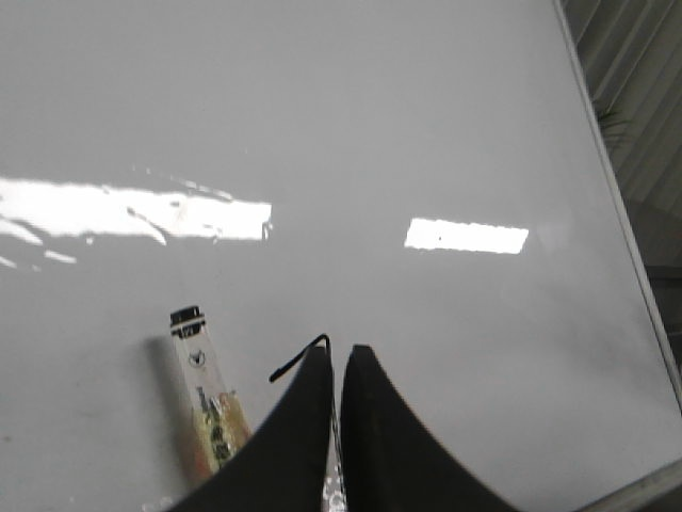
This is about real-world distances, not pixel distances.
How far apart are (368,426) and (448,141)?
0.383 meters

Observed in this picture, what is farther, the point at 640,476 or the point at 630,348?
the point at 630,348

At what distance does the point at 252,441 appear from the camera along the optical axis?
77 mm

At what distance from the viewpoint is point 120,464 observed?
23.0 cm

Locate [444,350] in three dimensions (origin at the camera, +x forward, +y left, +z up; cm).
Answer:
(37.1, -7.3, -8.1)

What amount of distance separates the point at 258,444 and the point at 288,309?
0.228 m

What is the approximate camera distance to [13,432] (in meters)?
0.211

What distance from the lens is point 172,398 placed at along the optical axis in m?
0.250

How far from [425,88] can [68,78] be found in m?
0.275

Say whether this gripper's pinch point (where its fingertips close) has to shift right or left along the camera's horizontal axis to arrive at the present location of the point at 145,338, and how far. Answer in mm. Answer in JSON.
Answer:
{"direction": "left", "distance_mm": 93}

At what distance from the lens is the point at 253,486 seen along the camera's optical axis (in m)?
0.065

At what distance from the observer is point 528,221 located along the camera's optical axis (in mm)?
480

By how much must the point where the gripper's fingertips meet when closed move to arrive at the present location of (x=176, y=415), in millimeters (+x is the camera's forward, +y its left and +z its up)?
(133, 77, -52)

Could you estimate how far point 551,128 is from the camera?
1.828 feet

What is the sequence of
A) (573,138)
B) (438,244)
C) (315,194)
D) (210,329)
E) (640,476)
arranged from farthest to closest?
(573,138)
(640,476)
(438,244)
(315,194)
(210,329)

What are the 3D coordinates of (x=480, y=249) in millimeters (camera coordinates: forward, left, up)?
(425, -112, -12)

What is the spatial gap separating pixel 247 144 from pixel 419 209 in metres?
0.142

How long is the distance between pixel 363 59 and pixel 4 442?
32.7 centimetres

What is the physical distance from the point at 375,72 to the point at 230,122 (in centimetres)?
14.4

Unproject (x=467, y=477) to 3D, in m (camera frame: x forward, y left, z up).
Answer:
(0.070, -0.017, -0.032)

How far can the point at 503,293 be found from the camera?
0.429 metres

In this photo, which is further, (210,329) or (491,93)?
(491,93)

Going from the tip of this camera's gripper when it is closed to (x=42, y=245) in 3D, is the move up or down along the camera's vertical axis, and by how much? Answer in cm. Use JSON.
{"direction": "up", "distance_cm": 2.8}

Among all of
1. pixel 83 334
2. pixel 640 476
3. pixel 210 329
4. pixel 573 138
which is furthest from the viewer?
pixel 573 138

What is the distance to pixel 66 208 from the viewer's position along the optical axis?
0.246m

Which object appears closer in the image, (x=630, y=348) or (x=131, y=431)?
(x=131, y=431)

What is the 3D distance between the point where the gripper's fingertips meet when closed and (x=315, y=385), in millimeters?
25
